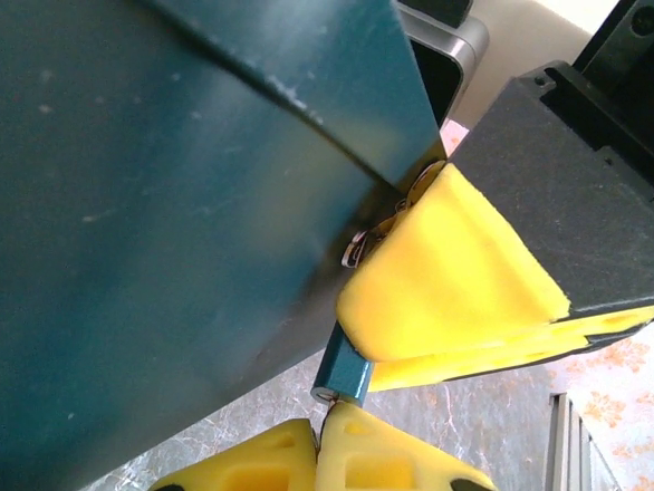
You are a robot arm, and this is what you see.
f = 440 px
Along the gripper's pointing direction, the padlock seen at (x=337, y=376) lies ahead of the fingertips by 6 mm.
